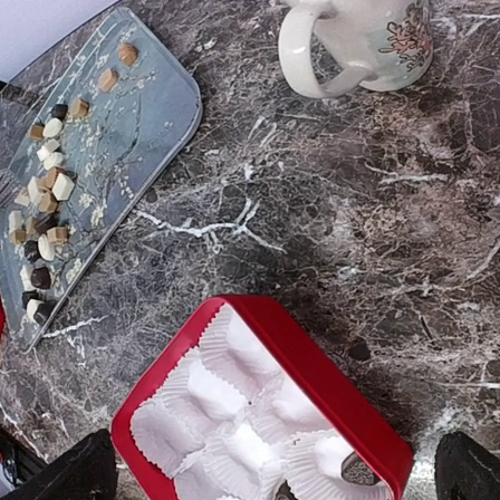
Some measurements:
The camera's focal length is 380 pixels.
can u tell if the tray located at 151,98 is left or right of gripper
left
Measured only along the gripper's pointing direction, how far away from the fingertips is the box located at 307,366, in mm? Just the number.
122
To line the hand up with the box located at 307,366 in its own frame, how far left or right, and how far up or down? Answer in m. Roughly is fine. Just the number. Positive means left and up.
[-0.02, -0.07]
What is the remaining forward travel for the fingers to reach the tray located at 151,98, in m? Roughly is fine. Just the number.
0.36
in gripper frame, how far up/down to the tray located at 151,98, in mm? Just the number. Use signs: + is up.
90
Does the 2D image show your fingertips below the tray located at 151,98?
yes
